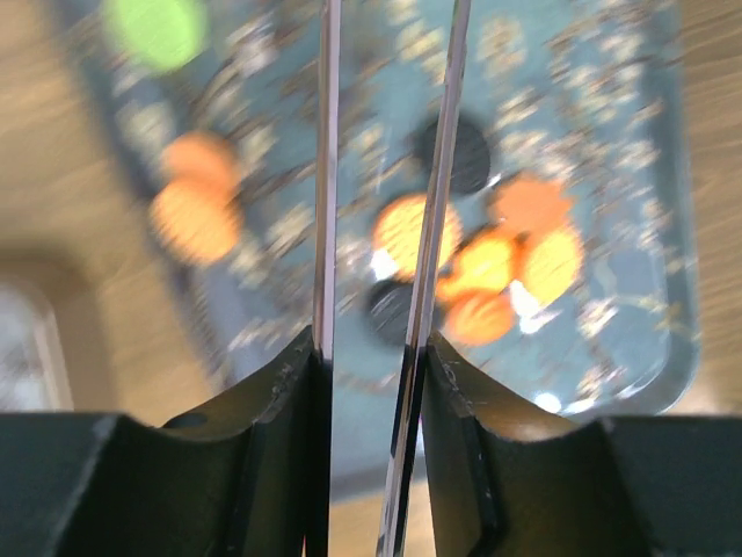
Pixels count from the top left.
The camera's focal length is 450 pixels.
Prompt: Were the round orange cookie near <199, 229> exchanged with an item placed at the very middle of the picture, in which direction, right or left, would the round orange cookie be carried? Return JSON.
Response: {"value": "right"}

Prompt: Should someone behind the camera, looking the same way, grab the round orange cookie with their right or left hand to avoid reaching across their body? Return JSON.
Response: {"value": "left"}

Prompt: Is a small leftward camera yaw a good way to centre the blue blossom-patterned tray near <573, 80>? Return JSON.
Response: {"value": "no"}

